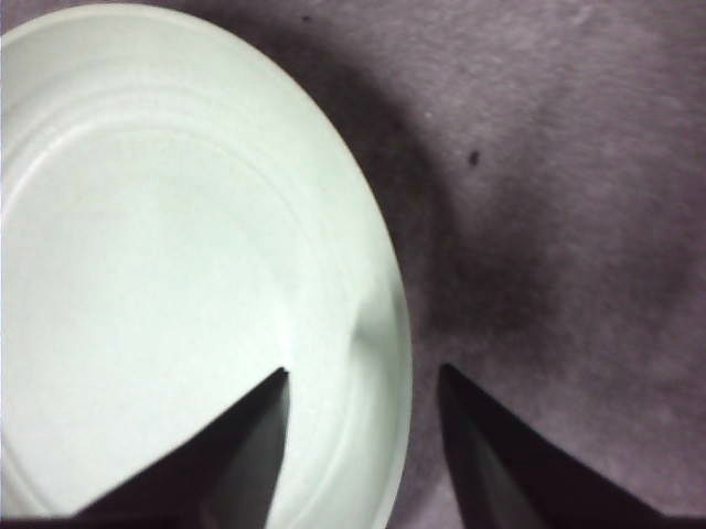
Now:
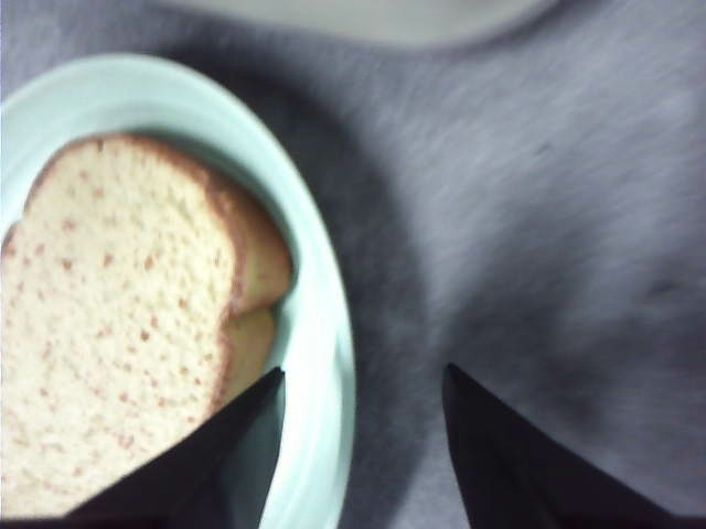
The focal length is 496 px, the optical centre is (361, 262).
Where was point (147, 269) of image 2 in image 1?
out of view
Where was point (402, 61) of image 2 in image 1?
out of view
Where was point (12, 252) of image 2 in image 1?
out of view
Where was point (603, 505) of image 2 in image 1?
on the gripper
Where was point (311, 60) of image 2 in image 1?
out of view
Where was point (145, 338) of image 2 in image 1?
out of view
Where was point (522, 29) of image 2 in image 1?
out of view
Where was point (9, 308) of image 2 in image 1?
out of view
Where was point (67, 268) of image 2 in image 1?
out of view
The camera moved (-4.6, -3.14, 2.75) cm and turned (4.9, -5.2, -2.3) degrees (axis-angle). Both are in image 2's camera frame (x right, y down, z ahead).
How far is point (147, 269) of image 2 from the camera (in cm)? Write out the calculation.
In image 1: out of view, so can't triangulate
Estimated depth ≈ 15.2 cm
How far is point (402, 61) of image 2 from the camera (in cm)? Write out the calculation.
In image 1: out of view, so can't triangulate
Estimated depth ≈ 14.4 cm
